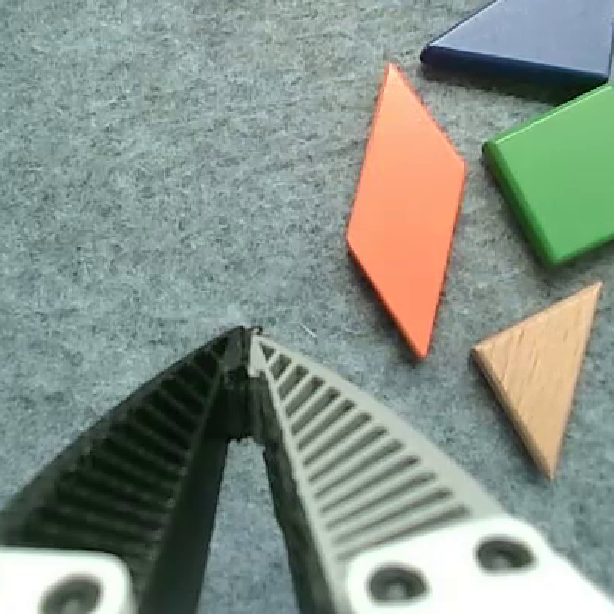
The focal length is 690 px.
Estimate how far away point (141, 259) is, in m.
0.184
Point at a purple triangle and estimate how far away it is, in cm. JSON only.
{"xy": [547, 16], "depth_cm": 17.6}
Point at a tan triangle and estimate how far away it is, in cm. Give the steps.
Location: (542, 362)
Edge pixels: (472, 355), (578, 381)
Apparent span = sqrt((578 - 472)^2 + (381 - 355)^2) = 109 px
Actual span: about 2.5 cm
Distance from the camera = focal length * actual span / apparent span = 690 * 2.5 / 109 = 15.8 cm
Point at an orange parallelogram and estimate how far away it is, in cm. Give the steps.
Location: (408, 207)
Edge pixels: (354, 200), (456, 222)
Apparent span = sqrt((456 - 354)^2 + (222 - 200)^2) = 104 px
Actual span: about 2.5 cm
Distance from the camera = focal length * actual span / apparent span = 690 * 2.5 / 104 = 16.6 cm
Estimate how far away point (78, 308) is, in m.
0.183
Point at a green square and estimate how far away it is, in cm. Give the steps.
Location: (581, 172)
Edge pixels: (549, 111), (611, 241)
Apparent span = sqrt((611 - 549)^2 + (241 - 111)^2) = 144 px
Actual span: about 3.5 cm
Distance from the camera = focal length * actual span / apparent span = 690 * 3.5 / 144 = 16.8 cm
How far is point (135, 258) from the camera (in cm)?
18.4
